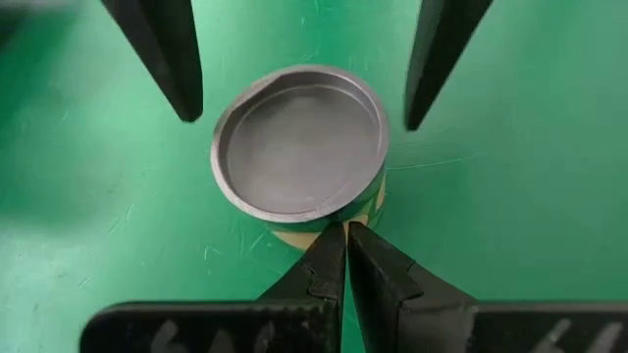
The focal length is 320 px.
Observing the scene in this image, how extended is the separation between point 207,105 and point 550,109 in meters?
0.19

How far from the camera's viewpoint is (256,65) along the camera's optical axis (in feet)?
0.67

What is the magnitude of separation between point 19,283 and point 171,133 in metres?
0.11

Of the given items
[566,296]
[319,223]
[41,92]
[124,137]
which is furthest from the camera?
[41,92]

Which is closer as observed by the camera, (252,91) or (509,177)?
(252,91)

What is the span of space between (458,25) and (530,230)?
3.94 inches

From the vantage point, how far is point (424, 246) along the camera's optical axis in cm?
14.1

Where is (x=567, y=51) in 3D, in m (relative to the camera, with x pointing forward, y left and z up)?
(0.169, -0.135, 0.069)

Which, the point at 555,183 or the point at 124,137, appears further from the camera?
the point at 124,137

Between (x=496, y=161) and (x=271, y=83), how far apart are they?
11.1 cm

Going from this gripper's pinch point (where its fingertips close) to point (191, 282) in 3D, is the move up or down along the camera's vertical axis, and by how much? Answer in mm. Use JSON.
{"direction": "down", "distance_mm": 31}

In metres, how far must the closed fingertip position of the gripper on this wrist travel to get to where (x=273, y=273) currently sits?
0.05

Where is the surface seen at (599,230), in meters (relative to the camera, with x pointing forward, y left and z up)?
(0.131, -0.118, -0.021)

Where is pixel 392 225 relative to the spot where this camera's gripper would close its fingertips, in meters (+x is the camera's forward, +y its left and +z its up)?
(0.037, -0.025, -0.002)

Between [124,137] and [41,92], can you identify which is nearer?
[124,137]

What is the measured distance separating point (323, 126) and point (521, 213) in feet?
0.32

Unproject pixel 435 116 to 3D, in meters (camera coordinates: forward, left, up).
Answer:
(0.166, -0.062, 0.033)

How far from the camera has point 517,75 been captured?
16.8 centimetres

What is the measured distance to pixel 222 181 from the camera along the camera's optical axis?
10.0 centimetres

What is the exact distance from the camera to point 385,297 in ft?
0.21

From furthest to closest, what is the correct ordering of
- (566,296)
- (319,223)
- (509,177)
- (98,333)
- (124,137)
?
(124,137), (509,177), (566,296), (319,223), (98,333)

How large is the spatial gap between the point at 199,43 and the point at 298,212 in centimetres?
18.2

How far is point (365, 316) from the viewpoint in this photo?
0.266 ft

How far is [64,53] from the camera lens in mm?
247

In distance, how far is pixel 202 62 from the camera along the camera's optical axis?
0.21 meters

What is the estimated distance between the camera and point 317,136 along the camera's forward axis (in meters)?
0.11

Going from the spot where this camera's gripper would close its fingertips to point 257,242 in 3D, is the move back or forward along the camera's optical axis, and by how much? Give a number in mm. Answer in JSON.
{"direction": "forward", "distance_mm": 45}
